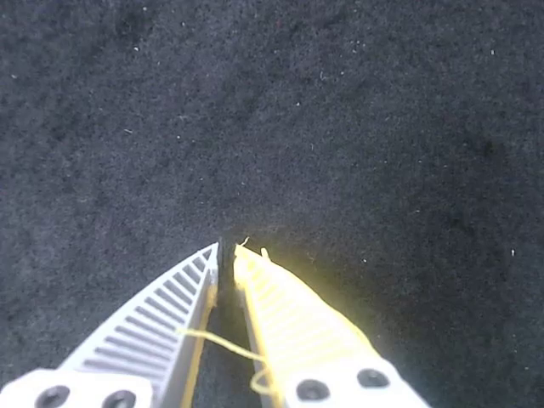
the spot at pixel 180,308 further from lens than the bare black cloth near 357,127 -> no
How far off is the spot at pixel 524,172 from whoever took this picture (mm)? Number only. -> 149
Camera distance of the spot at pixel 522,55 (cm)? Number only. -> 15.2
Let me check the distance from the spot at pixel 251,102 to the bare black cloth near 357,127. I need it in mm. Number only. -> 42
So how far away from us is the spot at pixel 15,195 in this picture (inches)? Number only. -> 5.6
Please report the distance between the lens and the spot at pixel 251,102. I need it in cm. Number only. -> 14.7
